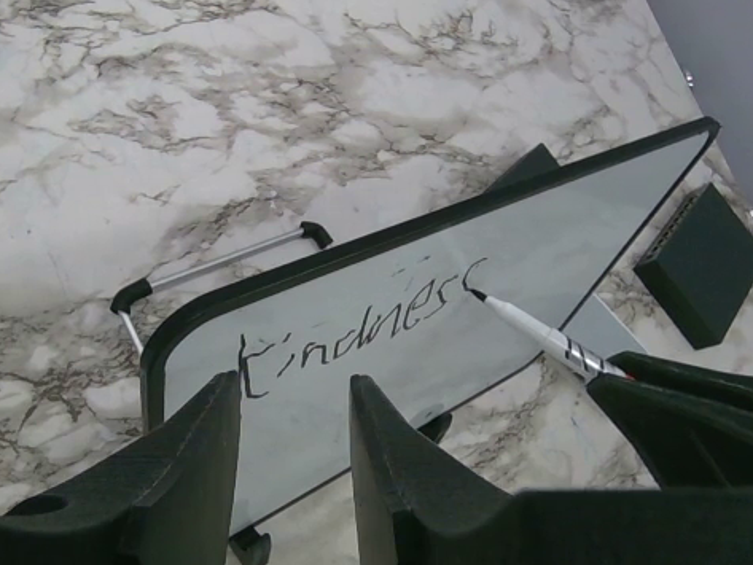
[request] how much left or right till im lined up with the white marker at (583, 362)
[reply] Right 0.113 m.
[request] How far should you strafe to line up with the whiteboard at (378, 306)?
[reply] Right 0.027 m.
[request] Along the gripper's forward direction, how far do the fingertips have left to the whiteboard at (378, 306)?
[reply] Approximately 0.062 m.
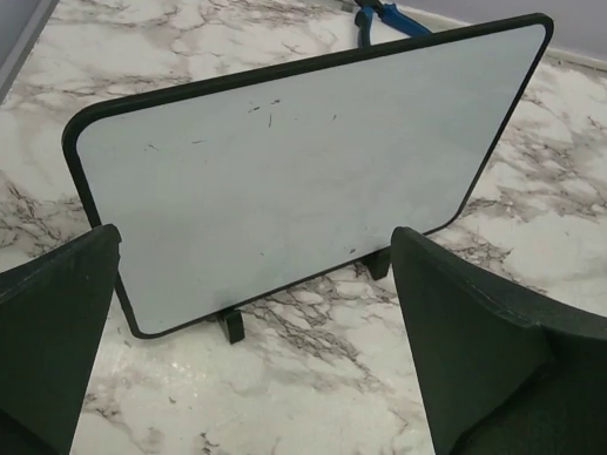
[request] how much left or right till im lined up with the whiteboard at (243, 184)
[reply] Left 0.011 m.
[request] Along the gripper's forward direction, how far do the fingertips have left to the whiteboard at (243, 184)?
[reply] Approximately 0.087 m.
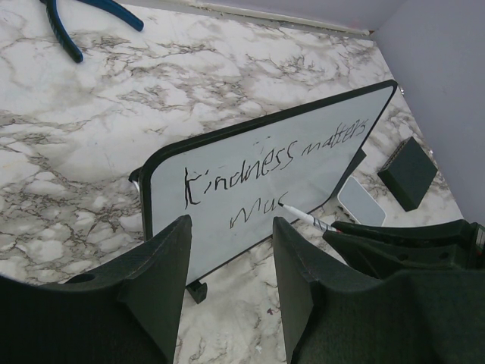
[request] how much left or right till im lined up with the marker at (308, 219)
[reply] Right 0.076 m.
[request] Along the gripper's forward direction, how far do the fingertips have left to the whiteboard at (226, 177)?
[reply] Approximately 0.070 m.
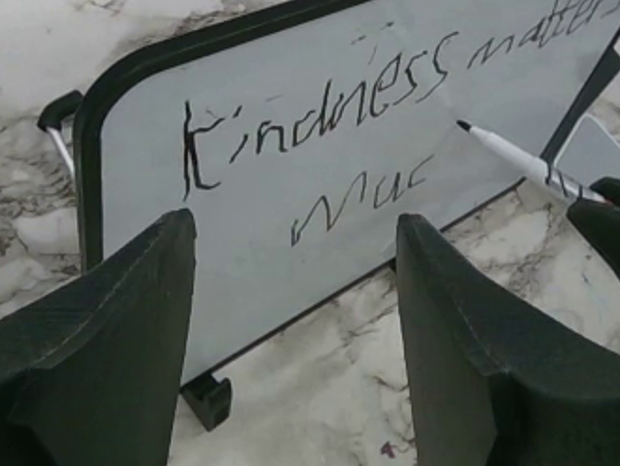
[request] how much left or right till im lined up with the marker at (560, 188)
[reply] Right 0.104 m.
[request] Along the gripper's forward direction, how far do the fingertips have left to the marker at (560, 188)?
[reply] Approximately 0.098 m.
